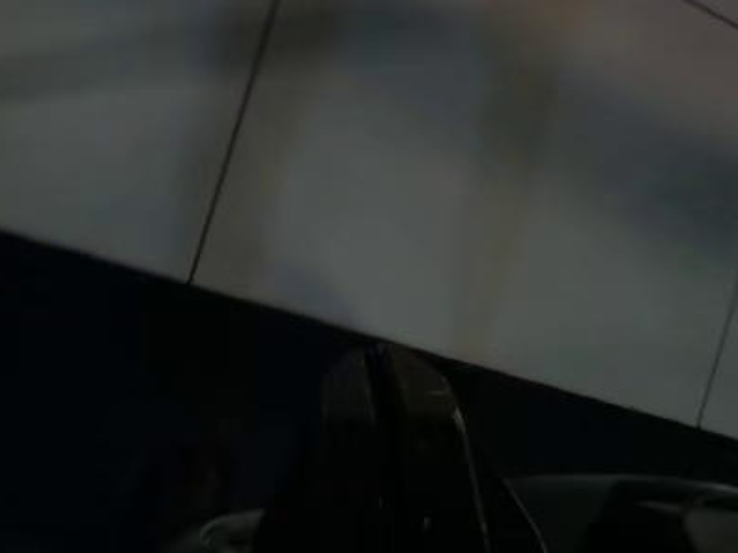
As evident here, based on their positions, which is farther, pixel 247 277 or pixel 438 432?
pixel 247 277

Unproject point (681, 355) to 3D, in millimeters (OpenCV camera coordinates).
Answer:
(326, 83, 797)

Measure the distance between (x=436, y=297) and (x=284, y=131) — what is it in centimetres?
19.8

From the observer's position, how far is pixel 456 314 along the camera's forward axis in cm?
67.8

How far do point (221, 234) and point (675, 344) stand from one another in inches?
19.45

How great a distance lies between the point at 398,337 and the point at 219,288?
6.50 inches

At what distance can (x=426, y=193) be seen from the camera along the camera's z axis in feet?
2.153

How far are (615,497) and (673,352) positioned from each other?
50.7 cm

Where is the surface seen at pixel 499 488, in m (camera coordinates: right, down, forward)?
(0.014, 0.023, 0.080)

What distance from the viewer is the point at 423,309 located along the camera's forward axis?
66.3 cm

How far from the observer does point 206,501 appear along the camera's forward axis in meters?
0.590

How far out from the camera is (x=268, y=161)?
600mm

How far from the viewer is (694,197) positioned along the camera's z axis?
0.790m

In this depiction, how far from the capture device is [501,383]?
2.306ft

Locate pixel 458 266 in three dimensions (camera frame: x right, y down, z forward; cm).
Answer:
(7.9, -0.9, 67.4)

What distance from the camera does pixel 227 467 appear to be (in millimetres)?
597

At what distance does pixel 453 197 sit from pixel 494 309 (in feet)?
0.368

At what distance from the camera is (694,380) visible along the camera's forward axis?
808 millimetres

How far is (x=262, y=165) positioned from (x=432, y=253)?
0.557 feet
